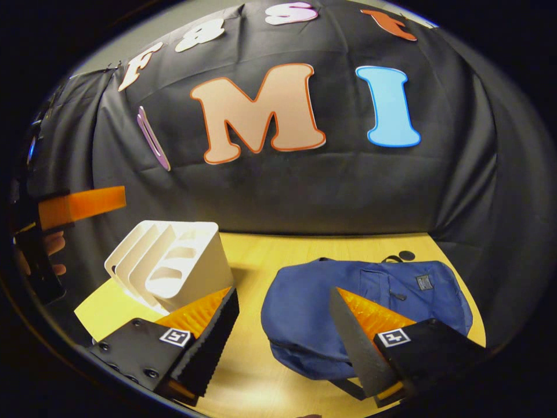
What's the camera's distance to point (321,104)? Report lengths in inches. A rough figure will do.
17 in
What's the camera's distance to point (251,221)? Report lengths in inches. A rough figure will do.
27 in
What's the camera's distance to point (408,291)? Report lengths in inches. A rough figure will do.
11 in
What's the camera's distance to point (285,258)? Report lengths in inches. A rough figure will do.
23 in
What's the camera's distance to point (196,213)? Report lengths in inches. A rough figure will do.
28 in
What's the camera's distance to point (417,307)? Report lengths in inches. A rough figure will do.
9 in
